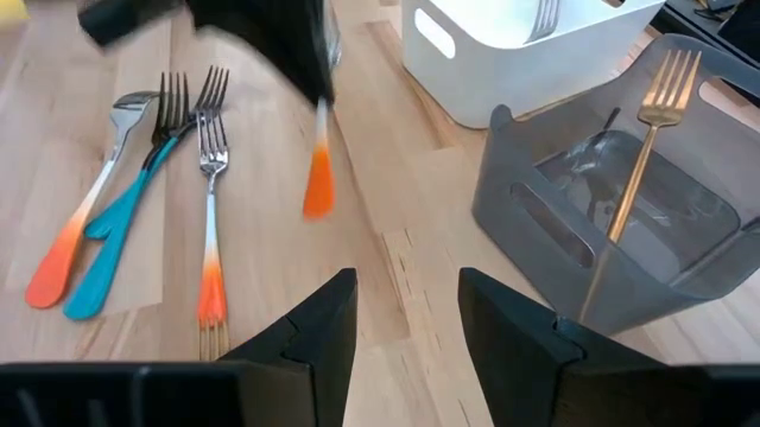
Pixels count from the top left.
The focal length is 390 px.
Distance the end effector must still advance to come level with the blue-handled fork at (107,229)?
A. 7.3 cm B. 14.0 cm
B
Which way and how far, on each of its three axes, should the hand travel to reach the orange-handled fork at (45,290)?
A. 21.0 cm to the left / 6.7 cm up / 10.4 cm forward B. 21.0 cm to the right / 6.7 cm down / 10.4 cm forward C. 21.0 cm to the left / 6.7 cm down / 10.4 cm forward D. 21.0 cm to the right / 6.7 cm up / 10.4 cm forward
C
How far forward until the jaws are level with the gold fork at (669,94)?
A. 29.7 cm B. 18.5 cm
B
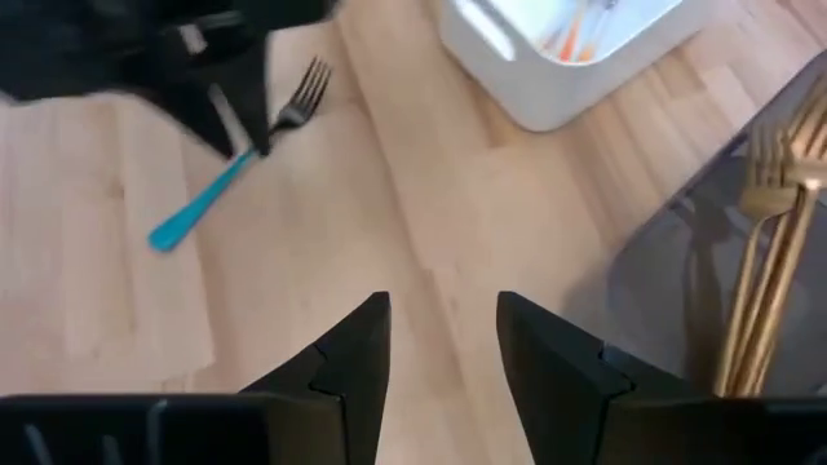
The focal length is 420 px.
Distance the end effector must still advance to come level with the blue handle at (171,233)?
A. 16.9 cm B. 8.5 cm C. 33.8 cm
A
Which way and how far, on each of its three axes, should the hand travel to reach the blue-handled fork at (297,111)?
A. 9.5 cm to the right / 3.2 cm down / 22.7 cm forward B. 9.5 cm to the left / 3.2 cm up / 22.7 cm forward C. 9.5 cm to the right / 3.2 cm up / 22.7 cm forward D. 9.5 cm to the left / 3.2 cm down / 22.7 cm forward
B
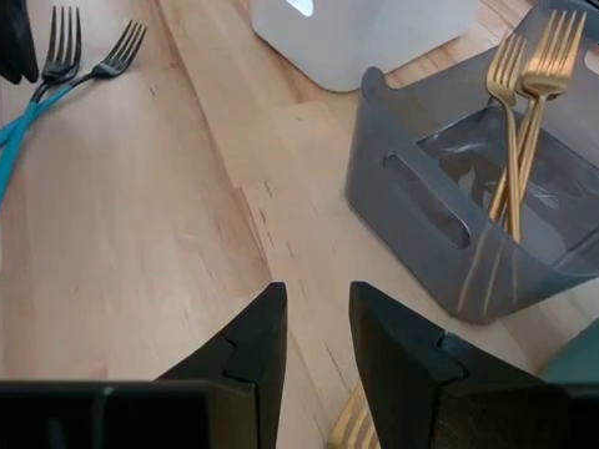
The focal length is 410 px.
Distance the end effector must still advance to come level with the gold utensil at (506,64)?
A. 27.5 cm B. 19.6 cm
B
